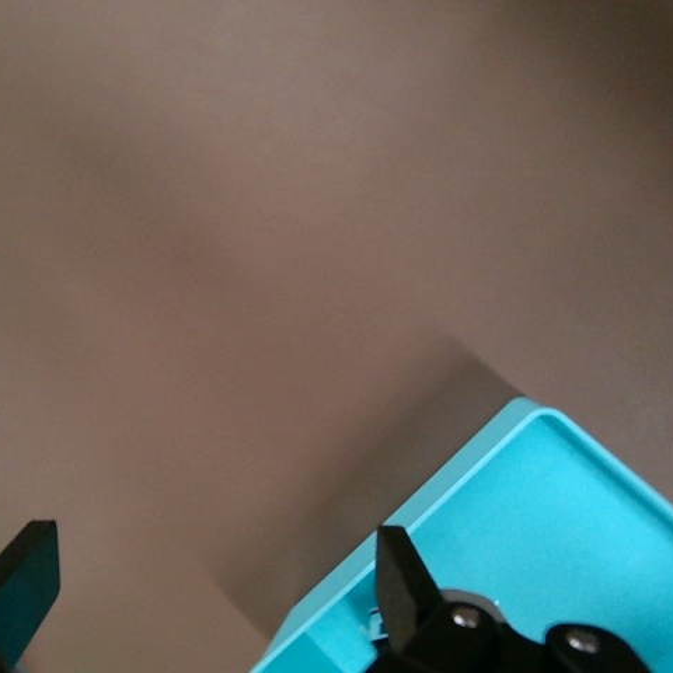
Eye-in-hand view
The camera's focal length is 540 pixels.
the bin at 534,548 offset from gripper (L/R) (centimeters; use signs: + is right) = +23.3
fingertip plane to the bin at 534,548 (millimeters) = 247
